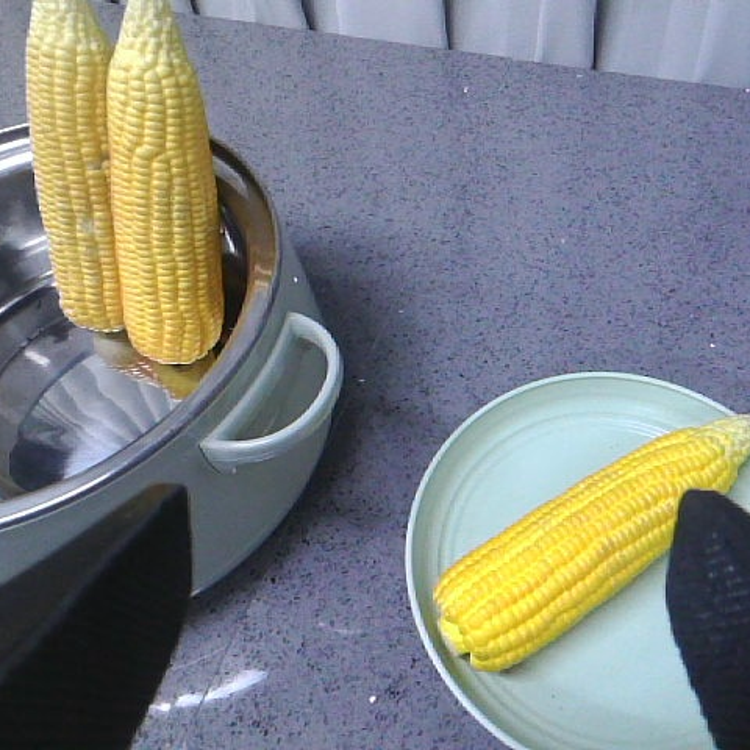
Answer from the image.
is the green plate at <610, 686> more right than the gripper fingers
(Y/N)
Y

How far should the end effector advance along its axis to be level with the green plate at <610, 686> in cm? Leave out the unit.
16.8

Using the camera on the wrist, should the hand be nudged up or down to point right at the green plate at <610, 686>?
down

